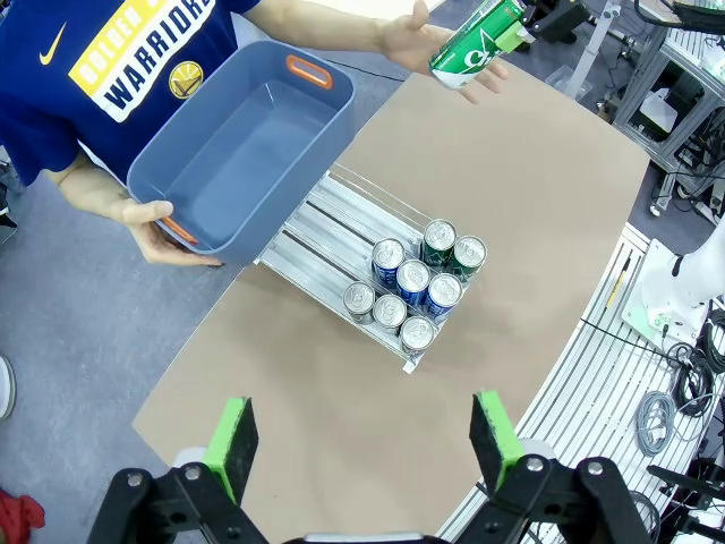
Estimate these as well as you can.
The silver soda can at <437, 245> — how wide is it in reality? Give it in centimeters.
4.8
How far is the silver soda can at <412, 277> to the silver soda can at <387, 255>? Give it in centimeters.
5.2
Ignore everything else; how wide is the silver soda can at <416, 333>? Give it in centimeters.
5.0
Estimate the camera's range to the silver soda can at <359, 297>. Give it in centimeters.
62.6
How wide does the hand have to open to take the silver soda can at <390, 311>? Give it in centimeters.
5.0
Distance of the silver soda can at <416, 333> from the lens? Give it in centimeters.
60.5
